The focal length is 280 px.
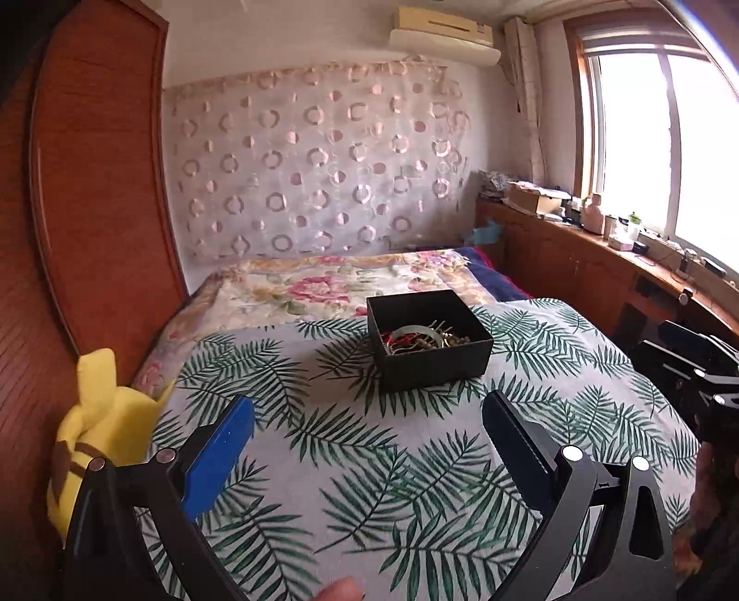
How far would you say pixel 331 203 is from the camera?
1.972m

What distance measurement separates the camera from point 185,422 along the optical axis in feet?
0.854

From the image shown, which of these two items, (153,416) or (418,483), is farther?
(153,416)

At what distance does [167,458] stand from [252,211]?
2.150 meters

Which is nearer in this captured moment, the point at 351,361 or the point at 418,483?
the point at 418,483

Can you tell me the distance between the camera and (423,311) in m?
0.398

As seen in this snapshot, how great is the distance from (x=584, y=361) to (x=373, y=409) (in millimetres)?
318

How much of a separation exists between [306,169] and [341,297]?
1240mm

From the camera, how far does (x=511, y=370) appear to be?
330 mm

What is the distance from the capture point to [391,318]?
15.51 inches

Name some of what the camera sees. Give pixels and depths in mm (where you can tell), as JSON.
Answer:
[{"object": "yellow plush toy", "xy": [93, 444]}, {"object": "black open box", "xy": [430, 342]}, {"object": "floral quilt", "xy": [324, 287], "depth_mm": 1214}, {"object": "wooden ledge", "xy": [648, 266]}, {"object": "palm-leaf cloth", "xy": [370, 463], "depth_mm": 234}, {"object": "wooden wardrobe", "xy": [93, 185]}]

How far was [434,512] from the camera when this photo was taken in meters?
0.188

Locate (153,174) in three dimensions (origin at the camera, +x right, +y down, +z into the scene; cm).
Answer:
(-90.7, -58.9, 82.6)

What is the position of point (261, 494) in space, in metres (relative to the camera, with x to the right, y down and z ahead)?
(-0.095, 0.158, 0.201)

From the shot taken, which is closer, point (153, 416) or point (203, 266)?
point (153, 416)

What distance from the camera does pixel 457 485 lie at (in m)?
0.208

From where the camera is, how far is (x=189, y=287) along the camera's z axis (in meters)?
2.032

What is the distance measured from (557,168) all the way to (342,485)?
7.577 ft
